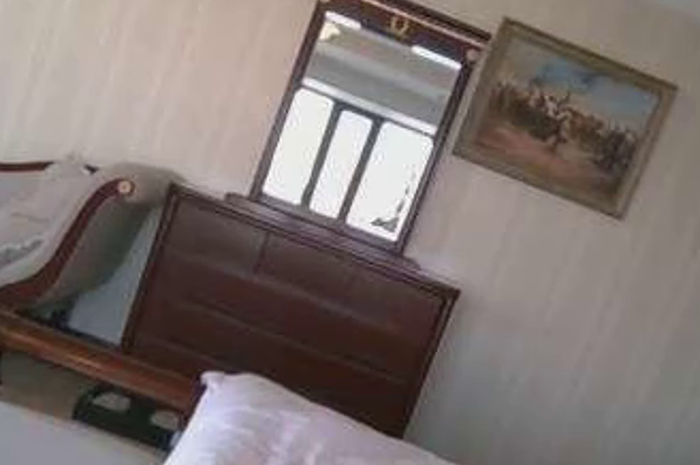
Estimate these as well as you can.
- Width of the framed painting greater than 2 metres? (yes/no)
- No.
